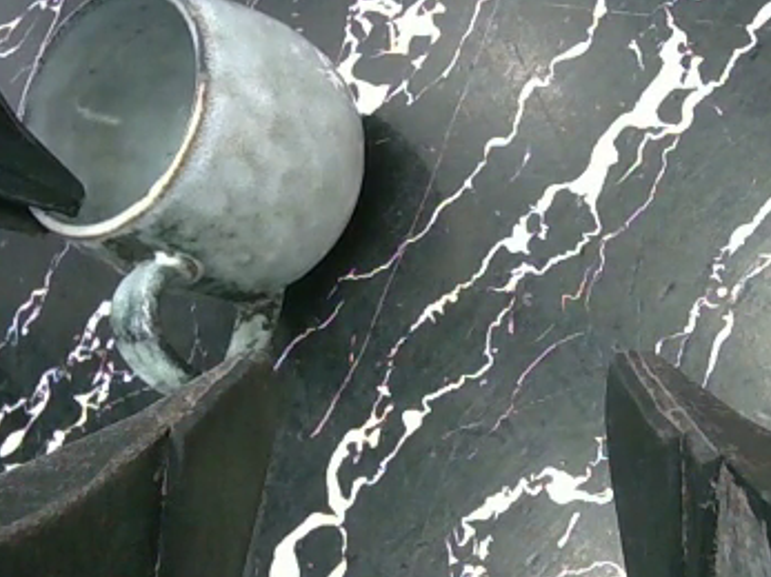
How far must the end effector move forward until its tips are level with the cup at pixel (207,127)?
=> around 99 mm
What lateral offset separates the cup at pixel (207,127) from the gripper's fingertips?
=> 66 mm to the left
